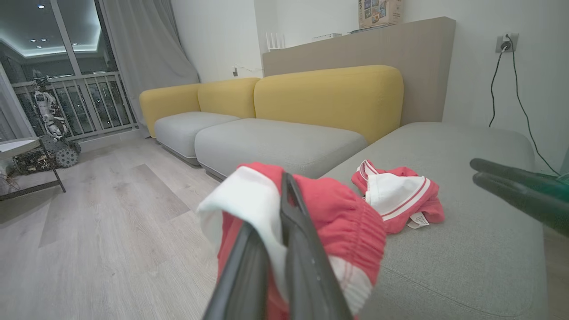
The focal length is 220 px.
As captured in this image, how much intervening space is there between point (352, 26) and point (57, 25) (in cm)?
356.2

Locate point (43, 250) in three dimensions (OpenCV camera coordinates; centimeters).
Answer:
(-122.4, 50.4, 103.3)

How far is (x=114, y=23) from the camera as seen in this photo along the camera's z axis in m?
2.721

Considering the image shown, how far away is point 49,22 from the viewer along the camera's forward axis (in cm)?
251.1

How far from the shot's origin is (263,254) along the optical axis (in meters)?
0.069

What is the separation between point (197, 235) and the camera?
1057 mm

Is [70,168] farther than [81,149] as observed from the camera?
No

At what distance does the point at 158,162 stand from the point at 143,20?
2195mm

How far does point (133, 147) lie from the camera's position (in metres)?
2.708

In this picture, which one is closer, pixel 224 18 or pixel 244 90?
pixel 244 90

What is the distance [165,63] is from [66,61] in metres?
1.195

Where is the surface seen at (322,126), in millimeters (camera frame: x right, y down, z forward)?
(242, -157, 1322)

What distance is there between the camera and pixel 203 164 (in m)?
1.634

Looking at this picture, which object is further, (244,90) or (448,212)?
(244,90)

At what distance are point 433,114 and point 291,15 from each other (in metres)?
1.617

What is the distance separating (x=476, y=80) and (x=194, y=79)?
3.312 meters

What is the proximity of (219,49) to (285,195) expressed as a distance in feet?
9.772

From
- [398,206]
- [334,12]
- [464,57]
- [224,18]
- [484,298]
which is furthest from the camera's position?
[224,18]

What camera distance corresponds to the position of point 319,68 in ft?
5.528

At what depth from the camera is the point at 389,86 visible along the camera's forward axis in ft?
3.804

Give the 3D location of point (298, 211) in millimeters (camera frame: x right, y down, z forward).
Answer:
(5, 21, 79)

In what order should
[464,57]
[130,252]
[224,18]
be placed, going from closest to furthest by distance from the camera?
[130,252] < [464,57] < [224,18]

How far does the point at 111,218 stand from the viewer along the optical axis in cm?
125.9
